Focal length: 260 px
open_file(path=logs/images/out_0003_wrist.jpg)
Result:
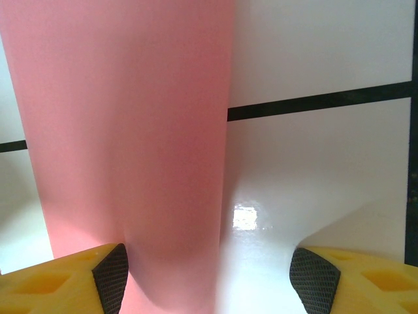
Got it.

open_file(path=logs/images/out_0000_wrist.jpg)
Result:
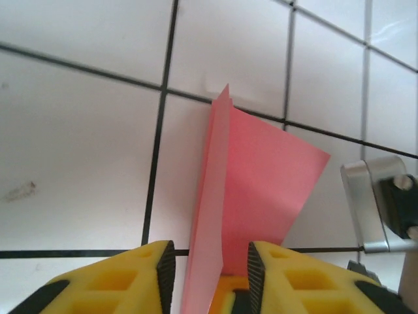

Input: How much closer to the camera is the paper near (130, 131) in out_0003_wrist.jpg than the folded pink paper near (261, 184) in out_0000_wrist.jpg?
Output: 105 mm.
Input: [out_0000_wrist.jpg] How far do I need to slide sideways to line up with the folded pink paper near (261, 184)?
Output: 38 mm to the right.
